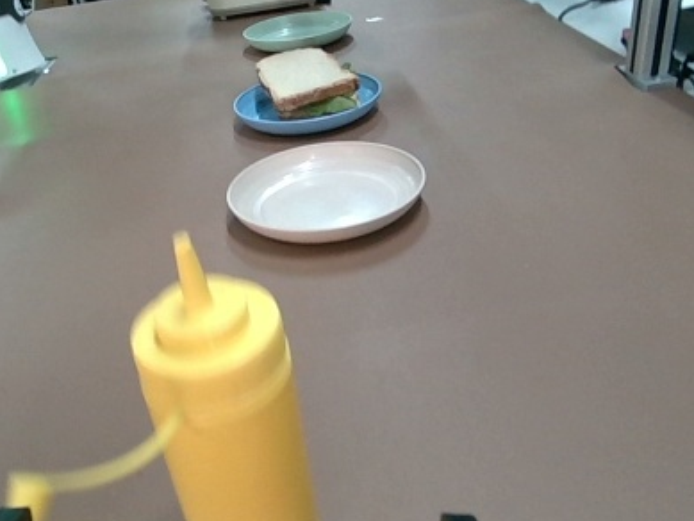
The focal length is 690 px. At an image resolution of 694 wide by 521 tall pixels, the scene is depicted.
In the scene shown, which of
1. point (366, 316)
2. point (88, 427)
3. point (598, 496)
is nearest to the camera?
point (598, 496)

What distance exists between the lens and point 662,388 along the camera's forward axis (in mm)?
448

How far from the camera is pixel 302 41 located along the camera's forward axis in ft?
3.887

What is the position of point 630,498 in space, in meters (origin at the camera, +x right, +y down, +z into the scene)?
(0.151, 0.128, 0.379)

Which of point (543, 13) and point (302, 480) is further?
point (543, 13)

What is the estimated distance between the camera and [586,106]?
2.838 ft

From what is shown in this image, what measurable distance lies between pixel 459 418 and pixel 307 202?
32.5cm

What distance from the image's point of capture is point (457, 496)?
0.389m

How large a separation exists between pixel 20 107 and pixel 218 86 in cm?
34.1

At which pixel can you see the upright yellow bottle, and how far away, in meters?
[231, 450], 0.251 meters

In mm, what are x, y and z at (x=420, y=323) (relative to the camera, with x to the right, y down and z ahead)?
(54, 48, 524)

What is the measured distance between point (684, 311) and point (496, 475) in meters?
0.210

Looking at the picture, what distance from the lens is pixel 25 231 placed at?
721 millimetres

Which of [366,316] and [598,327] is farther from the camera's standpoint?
[366,316]

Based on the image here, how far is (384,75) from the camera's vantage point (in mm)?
1043

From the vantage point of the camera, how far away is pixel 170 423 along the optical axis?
25.5 cm

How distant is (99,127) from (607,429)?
81.4 cm

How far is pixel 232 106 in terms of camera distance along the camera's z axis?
0.993 m
